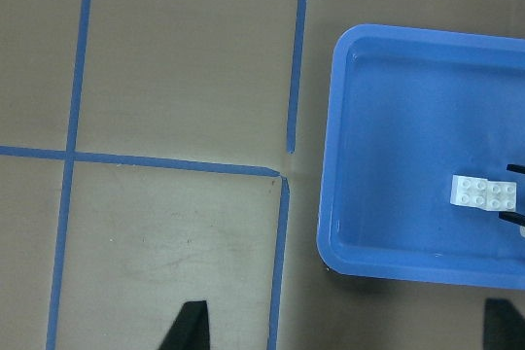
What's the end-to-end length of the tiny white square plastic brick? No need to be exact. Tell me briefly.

7cm, roughly.

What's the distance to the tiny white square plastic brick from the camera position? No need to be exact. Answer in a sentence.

That's 49cm.

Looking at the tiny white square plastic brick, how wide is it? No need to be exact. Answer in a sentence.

I'd estimate 3cm.

